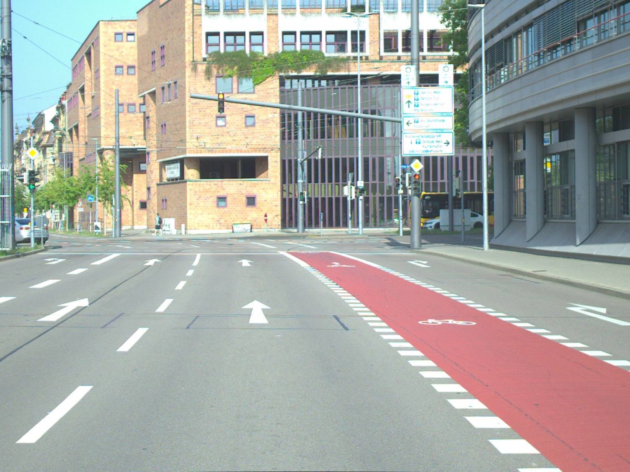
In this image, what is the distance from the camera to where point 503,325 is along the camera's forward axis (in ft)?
61.9

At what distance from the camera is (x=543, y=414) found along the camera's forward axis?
10.4 meters

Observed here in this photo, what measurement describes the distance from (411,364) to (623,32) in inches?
922

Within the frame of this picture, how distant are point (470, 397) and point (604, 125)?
28583 millimetres

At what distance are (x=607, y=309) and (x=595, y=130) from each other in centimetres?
1719

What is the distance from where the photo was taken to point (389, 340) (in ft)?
53.9

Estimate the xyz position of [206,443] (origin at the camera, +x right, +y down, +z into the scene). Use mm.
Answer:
(-711, 1349, 8832)

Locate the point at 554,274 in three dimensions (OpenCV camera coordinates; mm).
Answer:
(5648, 903, 31849)

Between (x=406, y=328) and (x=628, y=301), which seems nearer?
(x=406, y=328)

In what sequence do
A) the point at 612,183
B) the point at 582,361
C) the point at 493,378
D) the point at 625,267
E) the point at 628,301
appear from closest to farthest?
the point at 493,378 < the point at 582,361 < the point at 628,301 < the point at 625,267 < the point at 612,183

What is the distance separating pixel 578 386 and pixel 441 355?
2.94 metres

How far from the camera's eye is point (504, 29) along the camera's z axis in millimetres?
47839

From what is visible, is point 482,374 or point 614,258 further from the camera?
point 614,258

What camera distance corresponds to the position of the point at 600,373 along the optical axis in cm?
1308

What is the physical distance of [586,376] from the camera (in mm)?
12852

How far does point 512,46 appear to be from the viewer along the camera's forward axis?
156 feet

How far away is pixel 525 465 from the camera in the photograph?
8213 millimetres

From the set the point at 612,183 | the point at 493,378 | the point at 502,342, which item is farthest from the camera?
the point at 612,183

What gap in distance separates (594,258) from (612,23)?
21.8 feet

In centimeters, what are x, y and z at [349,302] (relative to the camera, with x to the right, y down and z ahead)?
(59, 114, 2318)

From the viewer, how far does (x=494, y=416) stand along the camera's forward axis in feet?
33.3

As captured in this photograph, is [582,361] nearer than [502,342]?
Yes

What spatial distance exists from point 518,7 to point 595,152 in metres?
8.52
